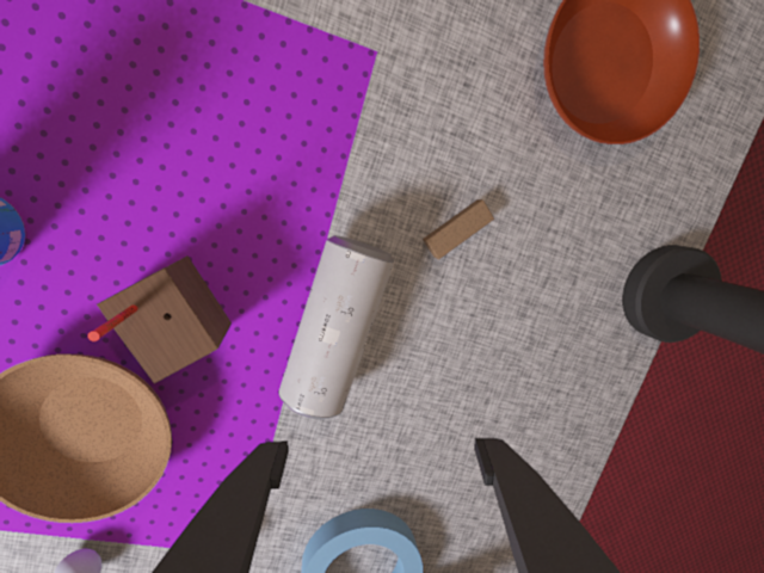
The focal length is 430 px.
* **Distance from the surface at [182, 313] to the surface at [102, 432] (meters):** 0.149 metres
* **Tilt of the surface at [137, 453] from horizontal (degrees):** 34 degrees
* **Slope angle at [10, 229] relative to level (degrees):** 90 degrees
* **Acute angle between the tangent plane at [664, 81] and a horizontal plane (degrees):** 46 degrees
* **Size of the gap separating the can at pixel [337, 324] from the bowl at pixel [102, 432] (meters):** 0.082 metres
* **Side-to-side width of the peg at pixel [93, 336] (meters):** 0.005 metres
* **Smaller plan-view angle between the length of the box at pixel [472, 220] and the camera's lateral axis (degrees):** 35 degrees
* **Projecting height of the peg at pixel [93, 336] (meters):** 0.055 metres
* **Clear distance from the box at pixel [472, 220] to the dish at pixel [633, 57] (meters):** 0.085 metres
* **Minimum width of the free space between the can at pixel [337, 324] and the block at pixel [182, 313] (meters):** 0.050 metres
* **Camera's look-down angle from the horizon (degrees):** 74 degrees
